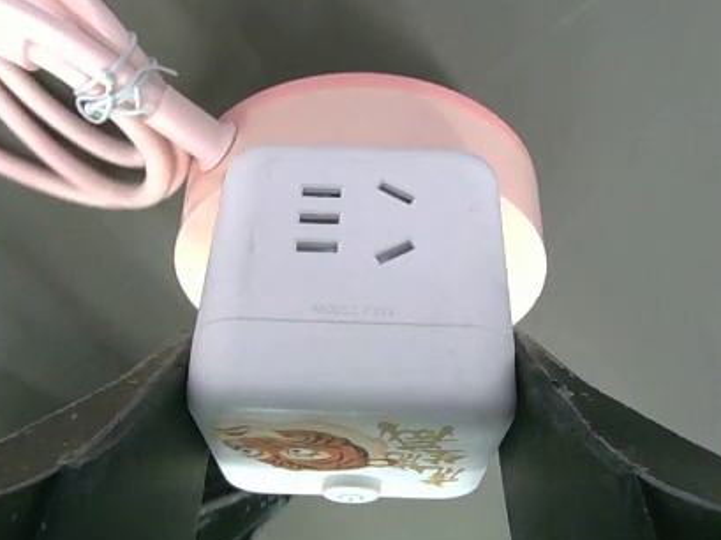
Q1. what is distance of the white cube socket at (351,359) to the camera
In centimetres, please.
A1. ~11.4 cm

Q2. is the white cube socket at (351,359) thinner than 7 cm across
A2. yes

